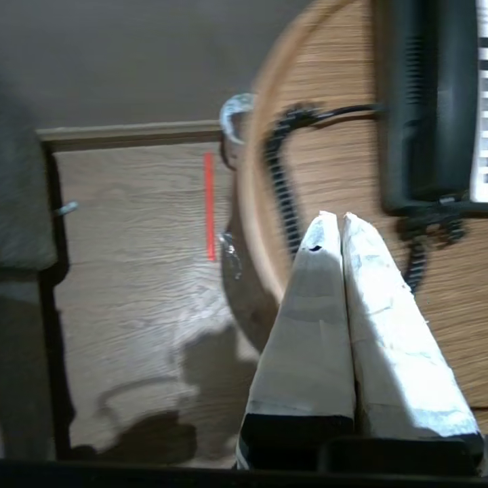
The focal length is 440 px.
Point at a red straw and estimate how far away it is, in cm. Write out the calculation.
Pixel: (207, 156)
Edge pixels: (208, 152), (211, 260)
Apparent span = √((211 − 208)² + (260 − 152)²) = 108 px
Actual span ≈ 23.2 cm
Depth = focal length × actual span / apparent span = 440 × 23.2 / 108 = 94.5 cm
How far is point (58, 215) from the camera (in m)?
0.85
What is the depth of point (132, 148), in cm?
89.9
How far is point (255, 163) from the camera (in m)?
0.33
